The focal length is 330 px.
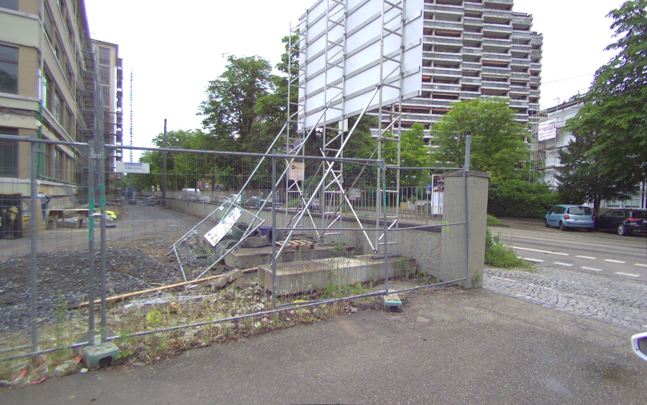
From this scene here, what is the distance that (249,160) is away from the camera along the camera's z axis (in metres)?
29.0

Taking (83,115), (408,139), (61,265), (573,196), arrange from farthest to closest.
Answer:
(408,139) > (83,115) > (573,196) > (61,265)

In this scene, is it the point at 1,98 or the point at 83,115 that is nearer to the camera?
the point at 1,98

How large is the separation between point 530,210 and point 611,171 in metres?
6.38

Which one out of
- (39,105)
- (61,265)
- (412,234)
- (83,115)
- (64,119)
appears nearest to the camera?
(61,265)

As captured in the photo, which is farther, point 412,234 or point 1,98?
point 1,98

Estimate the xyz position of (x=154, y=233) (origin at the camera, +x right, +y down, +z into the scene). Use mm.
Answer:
(-6759, 1082, 13080)

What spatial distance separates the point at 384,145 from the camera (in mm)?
51919

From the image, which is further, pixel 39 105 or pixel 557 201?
pixel 557 201

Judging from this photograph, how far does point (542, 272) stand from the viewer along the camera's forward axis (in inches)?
306

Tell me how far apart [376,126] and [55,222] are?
16395 millimetres

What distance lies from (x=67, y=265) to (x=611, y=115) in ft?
82.3

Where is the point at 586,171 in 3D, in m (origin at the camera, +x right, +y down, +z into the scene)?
(18.26, -2.21, 23.26)

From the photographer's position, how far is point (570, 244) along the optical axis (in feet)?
40.7

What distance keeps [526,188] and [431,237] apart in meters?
30.2

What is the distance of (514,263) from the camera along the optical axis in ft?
29.0

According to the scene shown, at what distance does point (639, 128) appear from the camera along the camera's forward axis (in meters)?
16.5

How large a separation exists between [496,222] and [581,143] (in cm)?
852

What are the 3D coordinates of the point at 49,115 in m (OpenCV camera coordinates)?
(-18.18, -5.62, 21.77)

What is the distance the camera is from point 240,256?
21.8ft

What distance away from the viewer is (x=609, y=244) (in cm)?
1267

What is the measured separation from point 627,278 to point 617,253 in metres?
3.82

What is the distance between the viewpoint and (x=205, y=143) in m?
25.6
